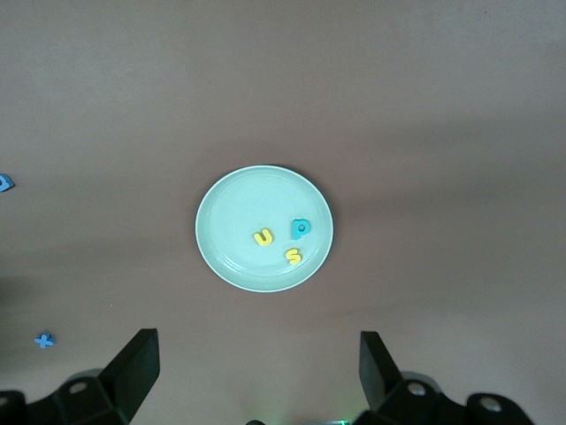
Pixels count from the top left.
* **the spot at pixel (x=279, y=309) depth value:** 569 mm
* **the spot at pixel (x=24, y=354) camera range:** 602 mm
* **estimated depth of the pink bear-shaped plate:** no pink bear-shaped plate visible
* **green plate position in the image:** (x=230, y=213)
